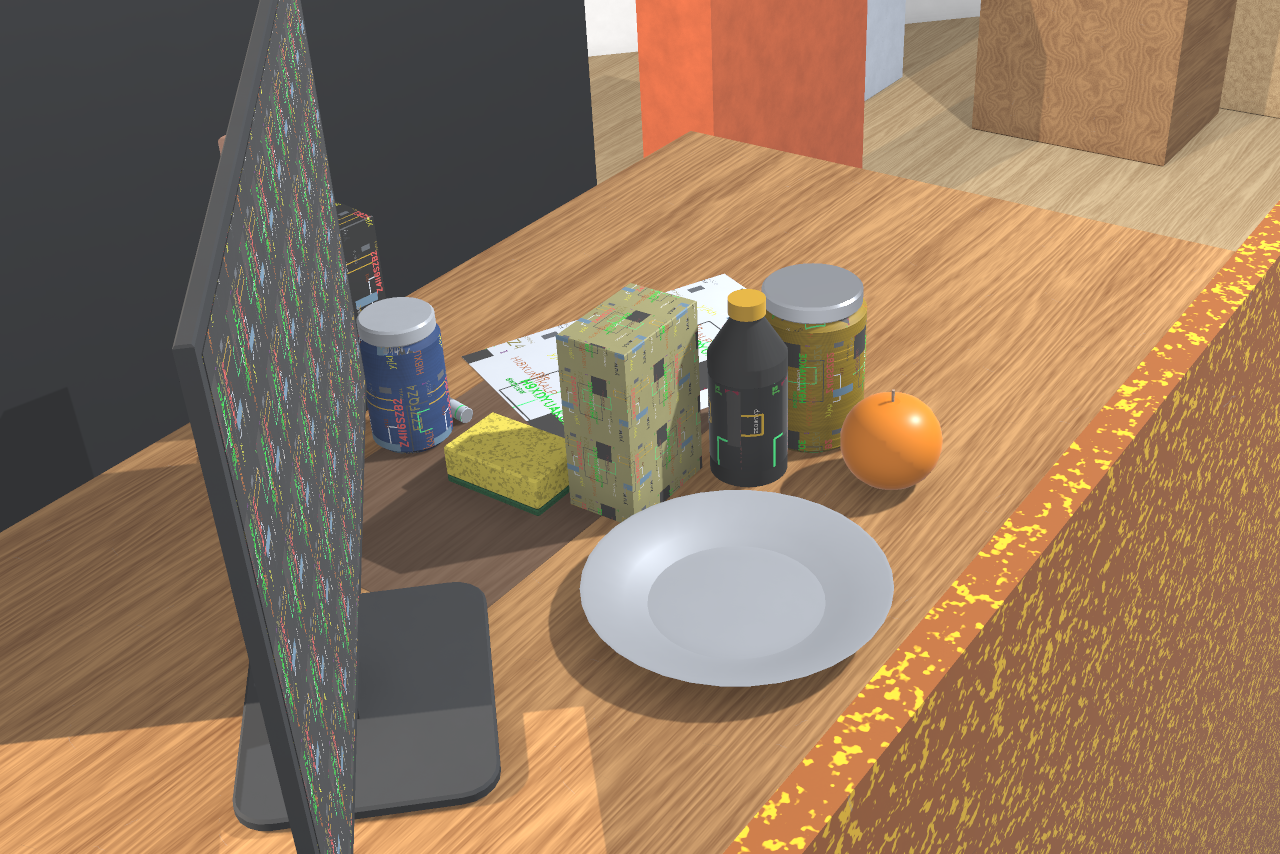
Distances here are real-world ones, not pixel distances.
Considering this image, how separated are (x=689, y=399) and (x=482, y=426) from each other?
18.2 cm

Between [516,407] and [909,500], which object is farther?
[516,407]

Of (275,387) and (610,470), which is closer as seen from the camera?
(275,387)

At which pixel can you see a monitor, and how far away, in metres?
(306, 492), 0.803 metres

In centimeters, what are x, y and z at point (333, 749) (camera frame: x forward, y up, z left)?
(79.2, -16.9, 16.0)

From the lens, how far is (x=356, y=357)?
118.5 cm

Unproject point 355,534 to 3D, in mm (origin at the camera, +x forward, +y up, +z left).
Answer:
(1025, -73, 193)

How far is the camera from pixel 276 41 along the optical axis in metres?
0.903

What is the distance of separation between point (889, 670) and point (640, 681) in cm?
53.6

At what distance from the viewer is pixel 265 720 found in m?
0.648

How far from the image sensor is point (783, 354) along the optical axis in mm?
1190

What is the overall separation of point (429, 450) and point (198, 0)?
50.8 centimetres

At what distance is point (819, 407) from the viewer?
48.85 inches

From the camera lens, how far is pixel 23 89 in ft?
4.328

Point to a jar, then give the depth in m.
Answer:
(819, 348), 1.211 m

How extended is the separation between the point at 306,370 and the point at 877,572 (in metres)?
0.456

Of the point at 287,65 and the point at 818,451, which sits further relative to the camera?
the point at 818,451

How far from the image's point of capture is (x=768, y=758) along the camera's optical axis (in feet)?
3.206

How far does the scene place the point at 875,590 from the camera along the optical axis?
108.6 cm
